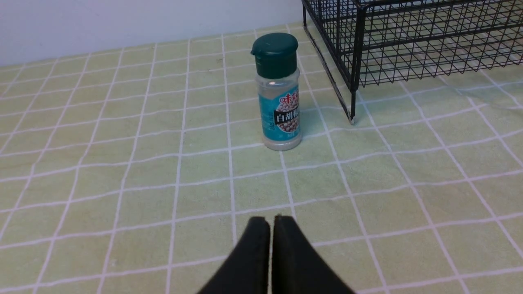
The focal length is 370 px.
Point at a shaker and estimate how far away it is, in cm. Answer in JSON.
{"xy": [280, 92], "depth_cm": 30.3}
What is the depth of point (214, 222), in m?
0.292
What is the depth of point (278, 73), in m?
0.291
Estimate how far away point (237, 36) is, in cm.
53.6
